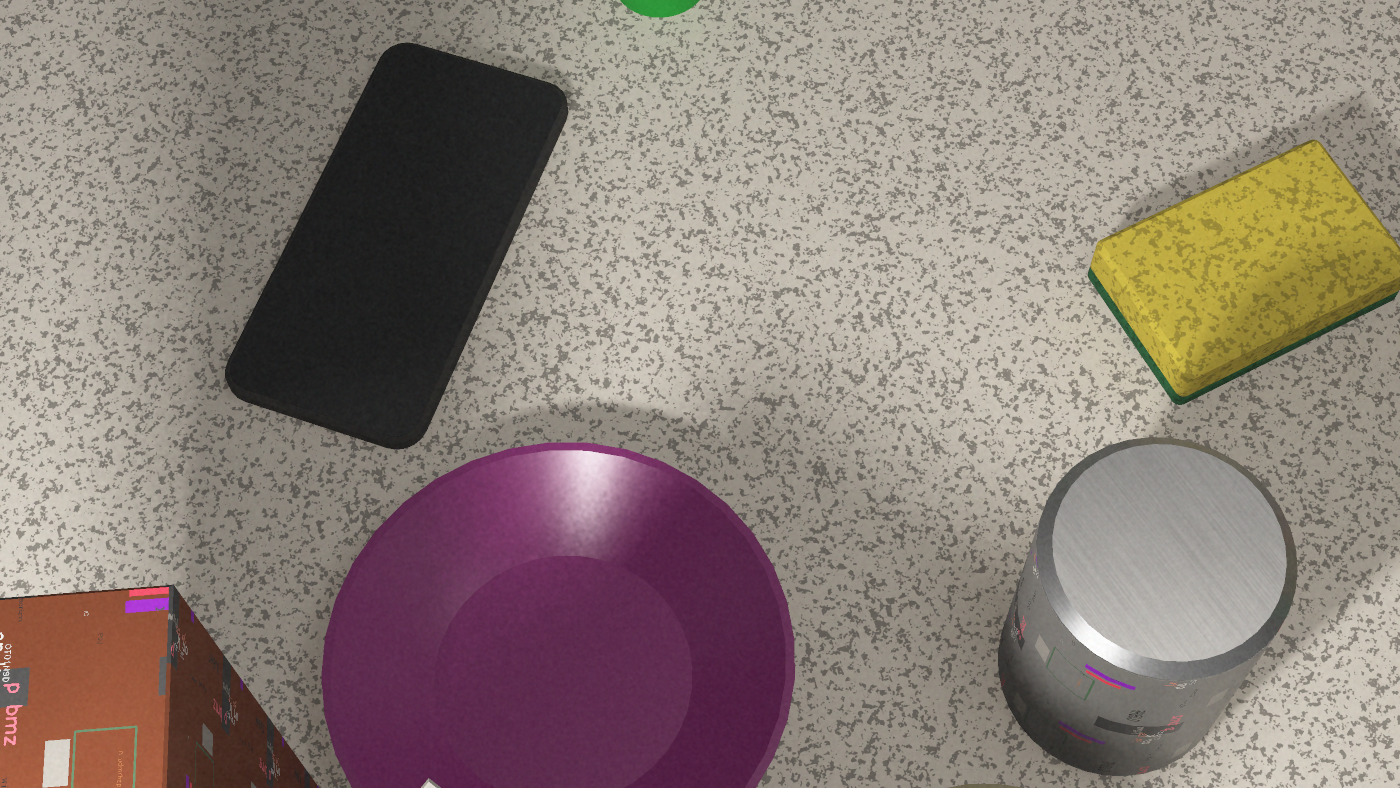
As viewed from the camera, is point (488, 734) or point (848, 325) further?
point (848, 325)

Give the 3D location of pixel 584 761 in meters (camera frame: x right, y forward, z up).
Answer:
(-0.037, 0.680, -0.119)

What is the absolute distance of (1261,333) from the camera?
0.719 metres

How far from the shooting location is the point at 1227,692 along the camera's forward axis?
0.614 meters

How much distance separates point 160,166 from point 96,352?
0.079 metres

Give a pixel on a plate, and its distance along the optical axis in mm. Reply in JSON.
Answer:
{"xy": [559, 632], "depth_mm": 699}

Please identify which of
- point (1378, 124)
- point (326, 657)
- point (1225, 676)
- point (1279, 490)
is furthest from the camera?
point (1378, 124)

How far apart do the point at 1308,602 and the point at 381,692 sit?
0.310m

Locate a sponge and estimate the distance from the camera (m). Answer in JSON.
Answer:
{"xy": [1246, 271], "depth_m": 0.729}

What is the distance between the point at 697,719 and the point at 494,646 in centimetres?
7.3

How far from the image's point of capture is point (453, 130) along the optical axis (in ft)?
2.556

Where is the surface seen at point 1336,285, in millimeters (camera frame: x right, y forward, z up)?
(221, 726, 38)

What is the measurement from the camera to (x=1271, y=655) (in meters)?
0.695

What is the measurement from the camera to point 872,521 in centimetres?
71.8

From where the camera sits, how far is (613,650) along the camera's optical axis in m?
0.696

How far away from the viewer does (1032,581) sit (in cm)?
60.8

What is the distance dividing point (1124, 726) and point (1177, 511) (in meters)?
0.072

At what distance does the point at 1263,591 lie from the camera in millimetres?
588

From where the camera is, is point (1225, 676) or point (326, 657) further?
point (326, 657)
